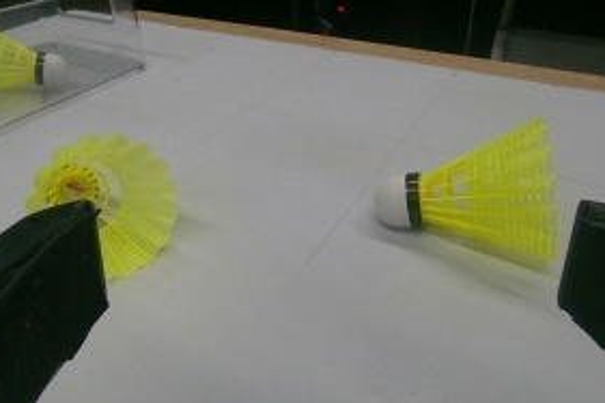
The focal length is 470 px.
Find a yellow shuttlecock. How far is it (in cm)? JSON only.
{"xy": [106, 171], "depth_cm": 21.6}
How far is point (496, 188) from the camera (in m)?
0.20
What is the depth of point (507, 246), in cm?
22.5
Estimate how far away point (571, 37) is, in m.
1.33
